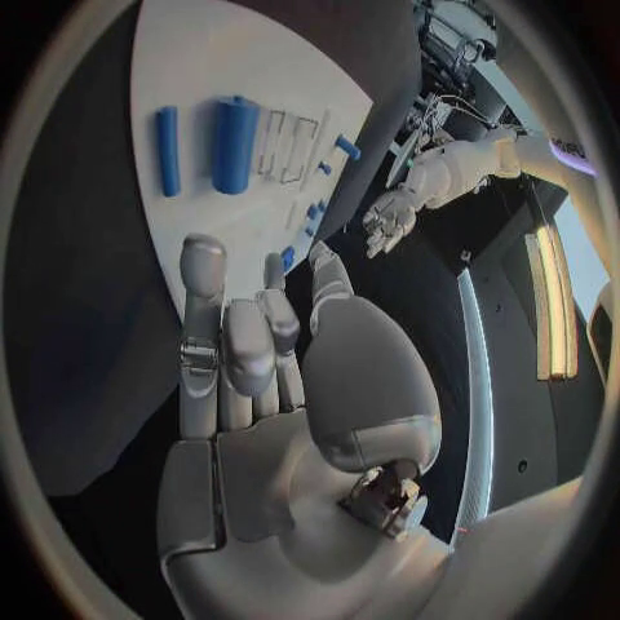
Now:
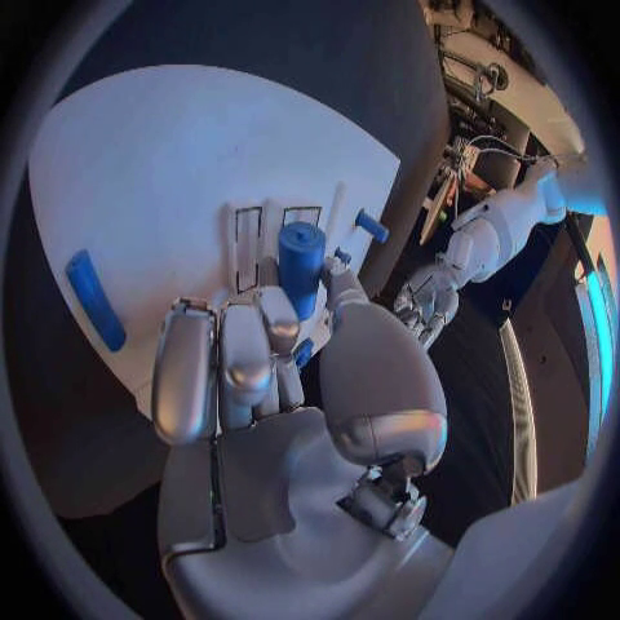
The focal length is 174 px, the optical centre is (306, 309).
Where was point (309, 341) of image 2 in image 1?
[291, 249]
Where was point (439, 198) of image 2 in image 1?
[408, 145]
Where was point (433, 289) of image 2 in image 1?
[394, 210]
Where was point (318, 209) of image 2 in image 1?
[315, 123]
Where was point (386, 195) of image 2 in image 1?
[360, 127]
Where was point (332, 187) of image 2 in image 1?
[323, 112]
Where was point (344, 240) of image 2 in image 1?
[325, 156]
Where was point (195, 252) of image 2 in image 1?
hidden
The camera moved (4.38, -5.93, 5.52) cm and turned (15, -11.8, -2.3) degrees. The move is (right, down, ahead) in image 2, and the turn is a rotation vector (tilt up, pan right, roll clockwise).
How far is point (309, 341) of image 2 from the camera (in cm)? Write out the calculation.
In image 1: (291, 249)
Lens distortion: too large to triangulate
Depth ≈ 33.6 cm
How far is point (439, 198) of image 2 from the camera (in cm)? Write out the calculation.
In image 1: (408, 145)
Lens distortion: too large to triangulate
Depth ≈ 115.9 cm
